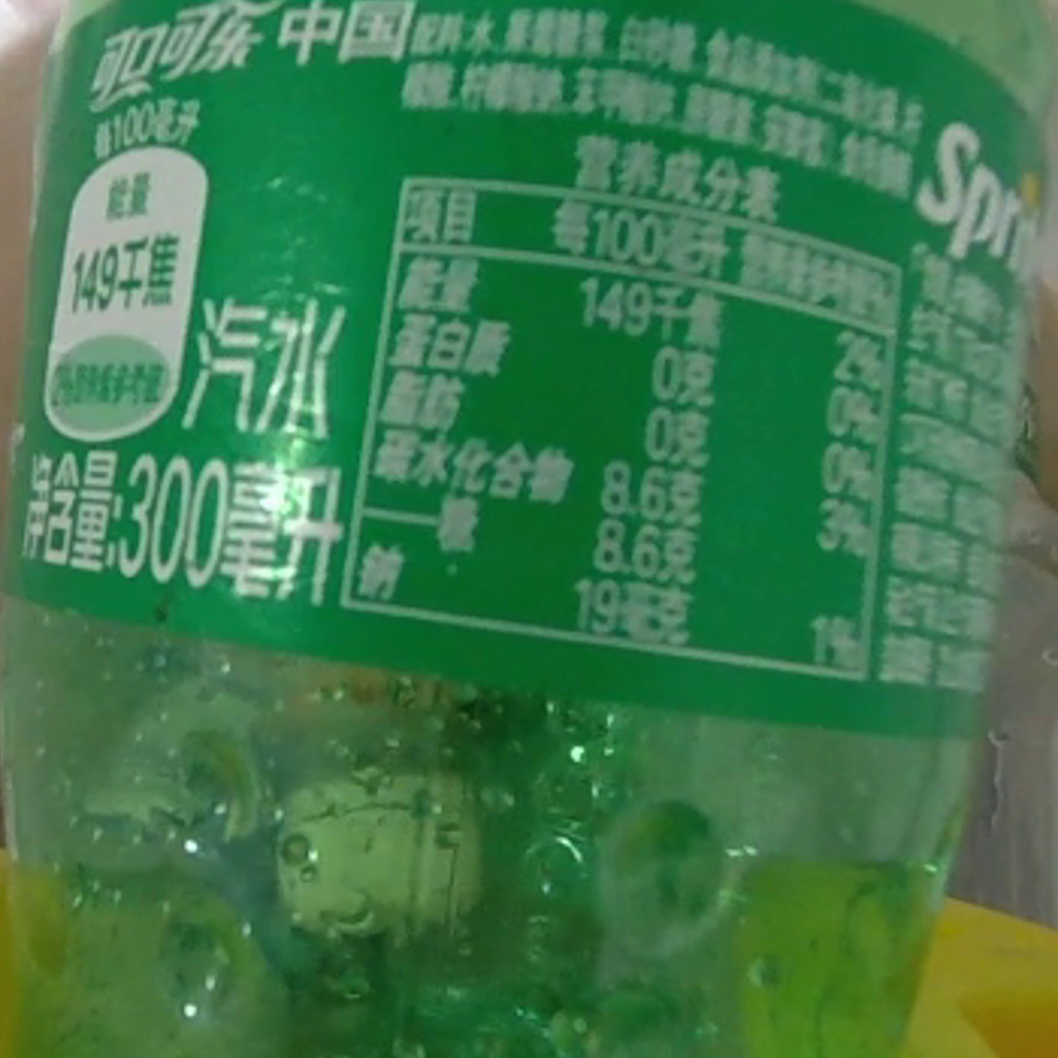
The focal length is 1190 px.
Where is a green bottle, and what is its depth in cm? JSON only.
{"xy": [545, 101], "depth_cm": 6.4}
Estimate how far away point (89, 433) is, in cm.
7.0
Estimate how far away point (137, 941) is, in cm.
6.4
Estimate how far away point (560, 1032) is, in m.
0.06
